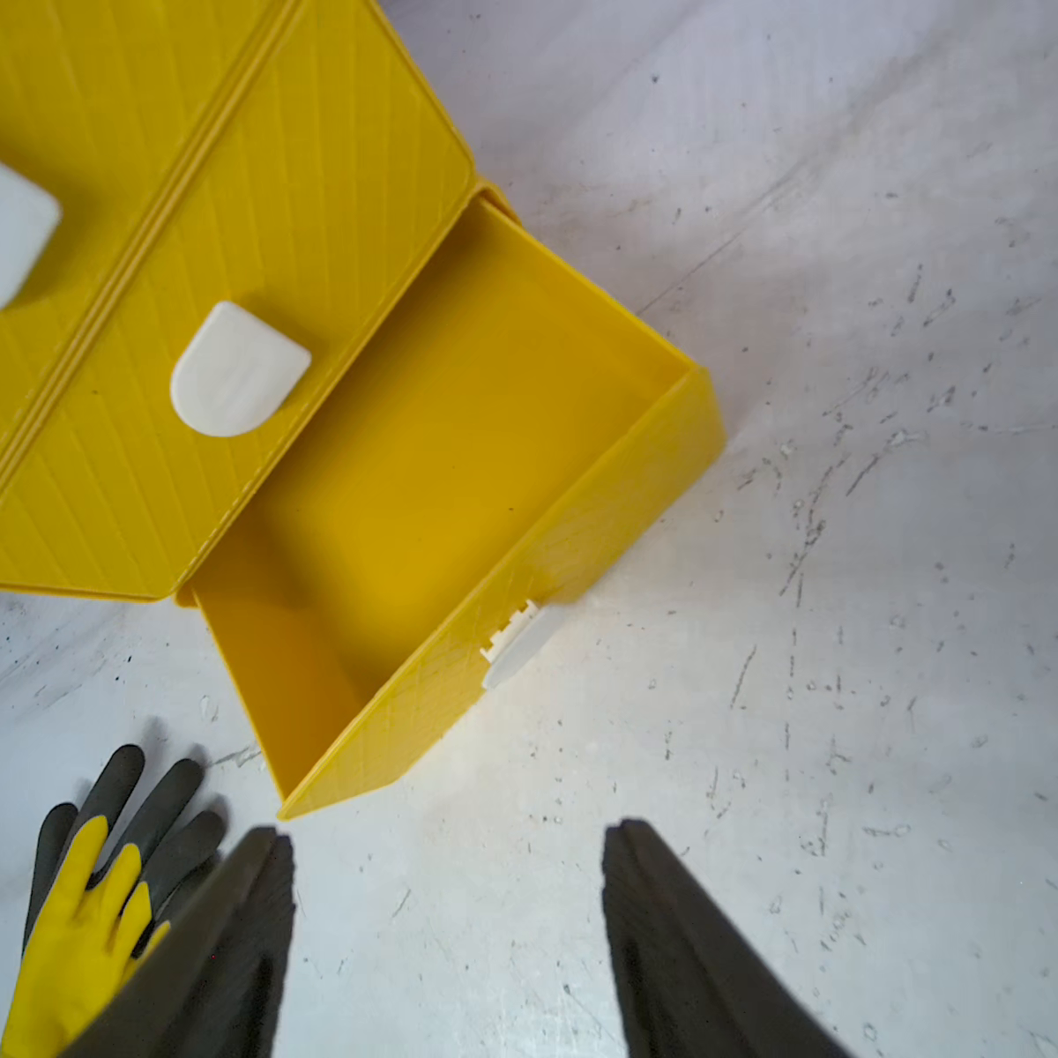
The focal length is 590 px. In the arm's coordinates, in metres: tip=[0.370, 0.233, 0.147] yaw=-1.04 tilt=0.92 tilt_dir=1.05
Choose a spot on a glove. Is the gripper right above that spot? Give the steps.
Glove: pixel (101, 916)
Where the gripper would land: (653, 782)
Offset right in the image ≈ -0.268 m
Offset up in the image ≈ -0.073 m
Image right, in the arm's axes = (cos(yaw), sin(yaw)) = (cos(-1.04), sin(-1.04)) = (0.506, -0.862)
Image up, in the arm's axes = (-sin(yaw), cos(yaw)) = (0.862, 0.506)
Move = offset right × image right + offset up × image up = -0.268 × (0.506, -0.862) + (-0.073) × (0.862, 0.506) = (-0.199, 0.194) m
Target = tip + move = (0.370, 0.233) + (-0.199, 0.194) = (0.171, 0.427) m
Distance to move = √((-0.199)² + 0.194²) = 0.278 m
Lined up (within 0.02 m)? 0.278 ≥ 0.02, so no
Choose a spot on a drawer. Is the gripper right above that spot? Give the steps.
Drawer: pixel (331, 185)
Where the gripper would land: (653, 782)
Offset right in the image ≈ -0.042 m
Offset up in the image ≈ 0.148 m
Image right, in the arm's axes = (cos(yaw), sin(yaw)) = (cos(-1.04), sin(-1.04)) = (0.506, -0.862)
Image up, in the arm's axes = (-sin(yaw), cos(yaw)) = (0.862, 0.506)
Move = offset right × image right + offset up × image up = -0.042 × (0.506, -0.862) + 0.148 × (0.862, 0.506) = (0.106, 0.111) m
Target = tip + move = (0.370, 0.233) + (0.106, 0.111) = (0.476, 0.344) m
Distance to move = √(0.106² + 0.111²) = 0.153 m
Lined up (within 0.02 m)? 0.153 ≥ 0.02, so no
